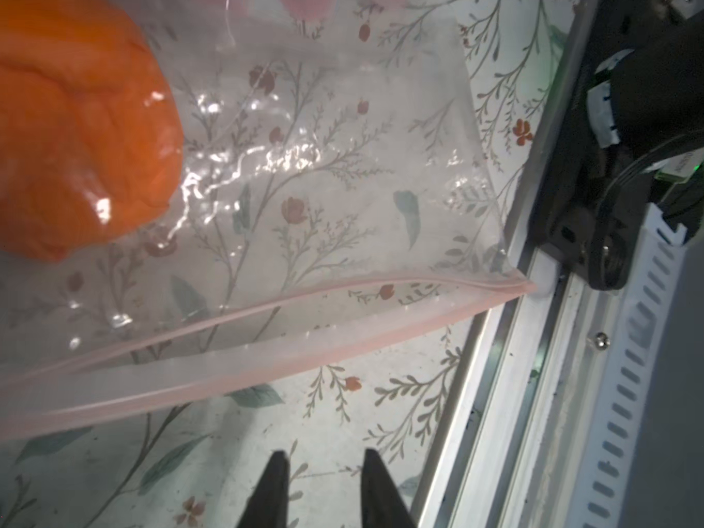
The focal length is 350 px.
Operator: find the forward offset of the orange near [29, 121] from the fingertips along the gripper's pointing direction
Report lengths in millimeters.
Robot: 26 millimeters
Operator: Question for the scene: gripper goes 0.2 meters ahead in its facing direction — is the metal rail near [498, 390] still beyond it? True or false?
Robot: false
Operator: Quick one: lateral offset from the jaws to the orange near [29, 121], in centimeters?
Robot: left: 7 centimeters
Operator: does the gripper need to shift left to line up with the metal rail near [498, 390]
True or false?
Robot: false
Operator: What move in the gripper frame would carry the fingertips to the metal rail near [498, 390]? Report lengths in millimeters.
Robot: right: 93 millimeters / down: 49 millimeters / forward: 76 millimeters
